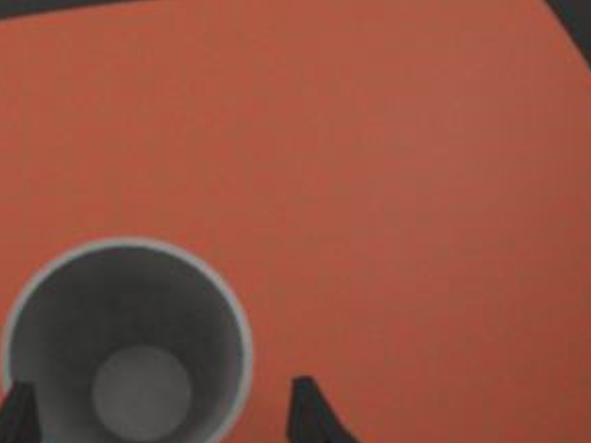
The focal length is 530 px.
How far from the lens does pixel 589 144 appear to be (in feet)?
1.322

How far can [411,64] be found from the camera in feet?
1.297

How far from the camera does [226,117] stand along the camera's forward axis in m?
0.340

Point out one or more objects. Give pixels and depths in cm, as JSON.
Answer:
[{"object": "cup", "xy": [130, 357], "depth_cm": 26.0}]

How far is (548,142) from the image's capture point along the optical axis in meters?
0.392

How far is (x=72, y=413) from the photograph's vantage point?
0.655 ft
